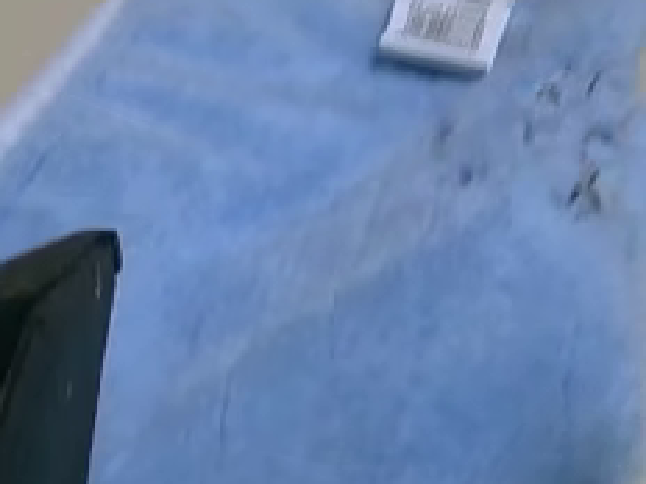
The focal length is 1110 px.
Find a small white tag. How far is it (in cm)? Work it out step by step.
Position in the image: (444, 23)
Opposite edges: (390, 15), (502, 37)
Apparent size = √((502 − 390)² + (37 − 15)²) = 114 px
Actual size ≈ 2.8 cm
Distance = focal length × actual size / apparent size = 1110 × 2.8 / 114 = 27.3 cm
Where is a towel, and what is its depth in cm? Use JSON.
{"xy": [368, 432], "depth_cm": 18.5}
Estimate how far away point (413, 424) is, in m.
0.186
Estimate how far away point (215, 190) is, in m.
0.234
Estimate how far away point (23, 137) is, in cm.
24.3
